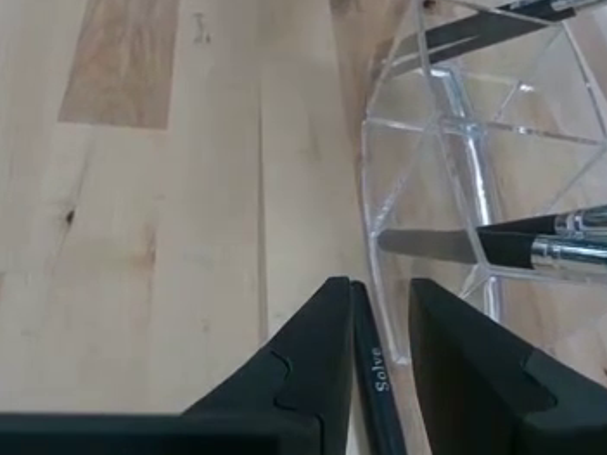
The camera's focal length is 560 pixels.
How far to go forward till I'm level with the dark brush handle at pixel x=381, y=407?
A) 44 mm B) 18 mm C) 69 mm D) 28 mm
C
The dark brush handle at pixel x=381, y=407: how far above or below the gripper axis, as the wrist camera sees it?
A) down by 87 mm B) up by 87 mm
A
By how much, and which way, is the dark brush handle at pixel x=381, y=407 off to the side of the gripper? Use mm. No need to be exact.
Right by 9 mm
